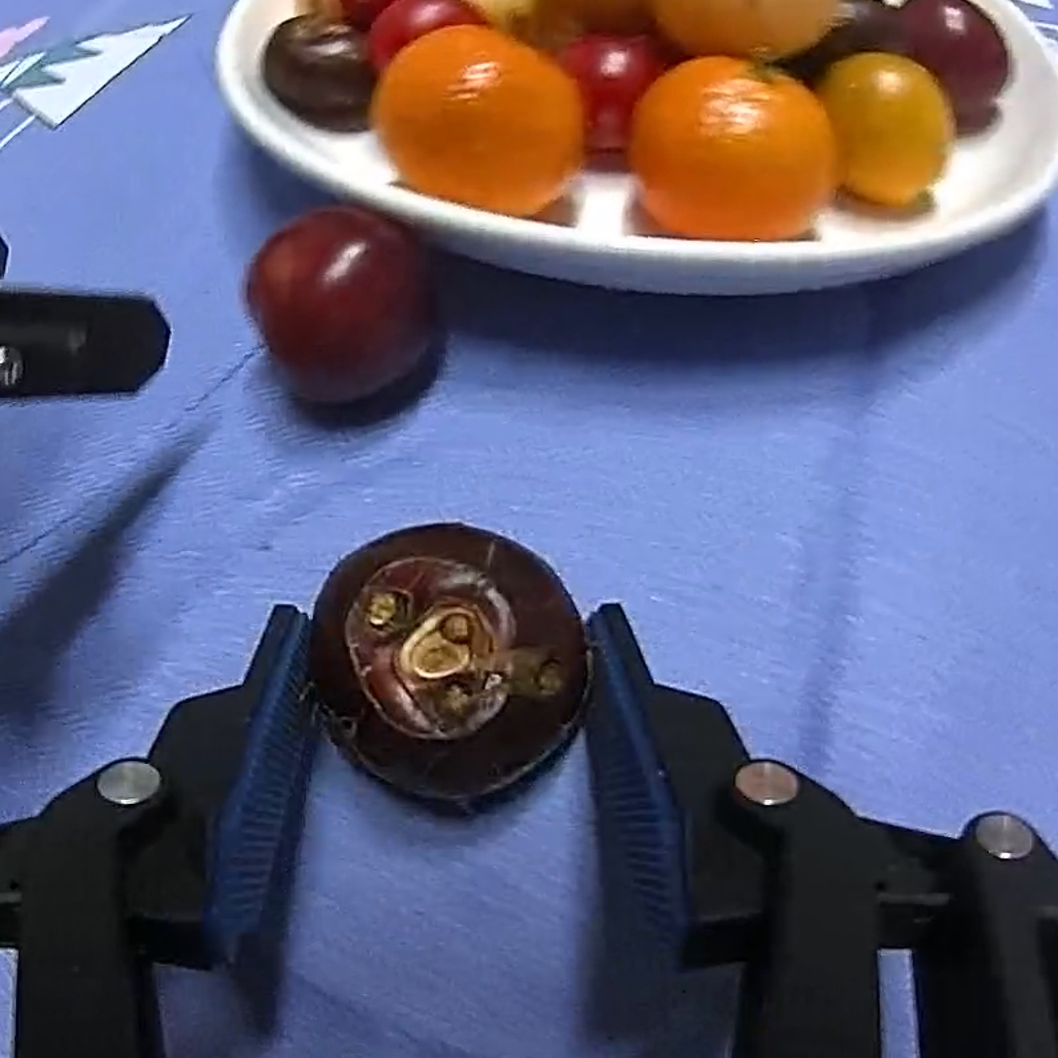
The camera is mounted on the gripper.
When the loose plum is dragged toward the photo's centre, which side of it trails, right or left?
Answer:
Left
If the photo were flipped upside down, which of the loose plum or the dark brown fruit @ (451,672) would end up nearer the top edge?
Answer:
The dark brown fruit
If one arm comes in from the left edge of the photo and another from the right, which arm is nearer to the loose plum, left or right?
Answer:
Left
Suppose the image is rotated 180 degrees. Which of the dark brown fruit @ (451,672) or the loose plum would end up nearer the bottom edge?
Answer:
The loose plum
